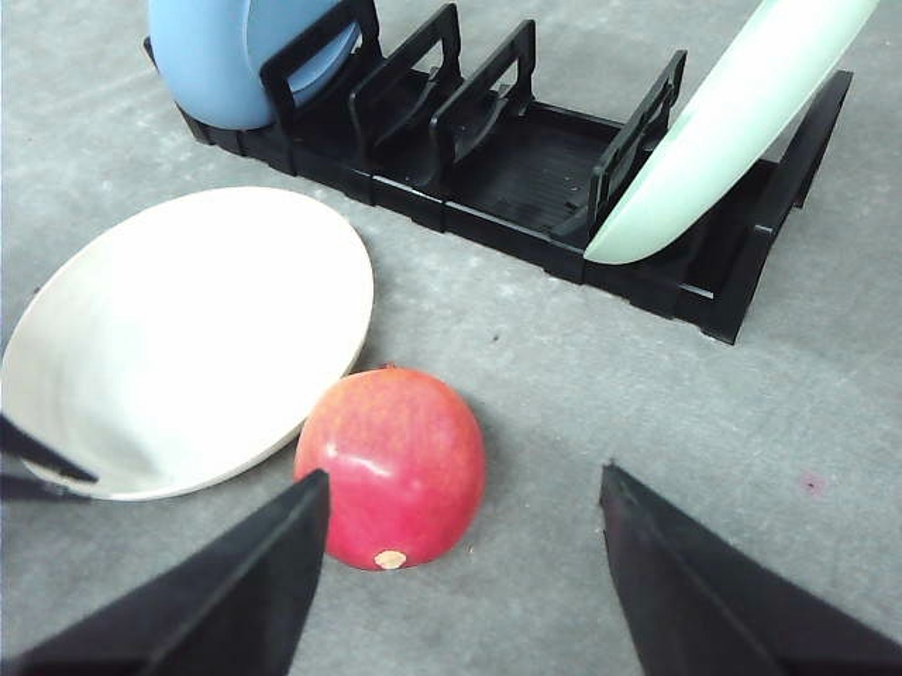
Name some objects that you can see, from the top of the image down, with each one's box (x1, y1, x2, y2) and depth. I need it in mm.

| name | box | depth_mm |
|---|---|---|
| black dish rack | [183, 0, 851, 344] | 407 |
| white bowl | [0, 187, 373, 500] | 369 |
| red apple | [295, 368, 485, 570] | 233 |

